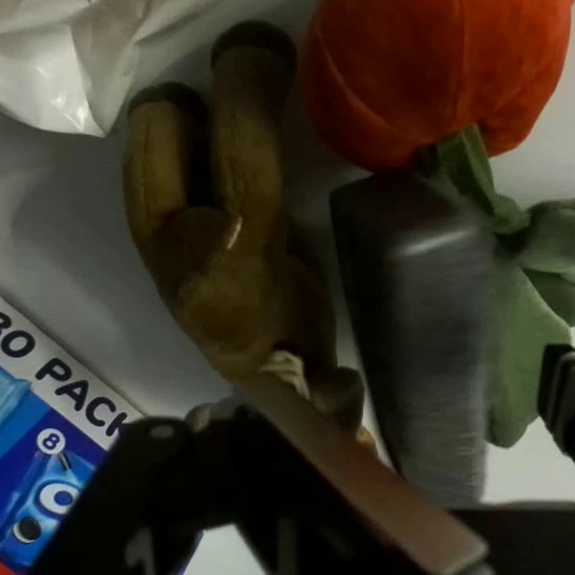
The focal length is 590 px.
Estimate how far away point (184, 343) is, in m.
0.328
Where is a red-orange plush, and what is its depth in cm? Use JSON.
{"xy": [423, 69], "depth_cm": 15.9}
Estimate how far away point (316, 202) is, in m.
0.246
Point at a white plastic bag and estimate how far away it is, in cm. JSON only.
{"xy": [43, 54], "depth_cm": 19.6}
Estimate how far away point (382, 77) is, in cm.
16.4
